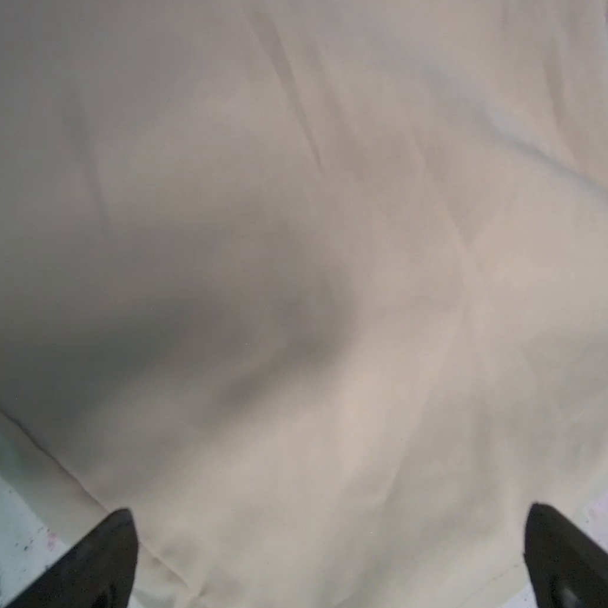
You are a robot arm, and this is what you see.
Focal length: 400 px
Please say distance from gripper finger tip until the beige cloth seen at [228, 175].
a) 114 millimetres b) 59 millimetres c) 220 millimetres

a

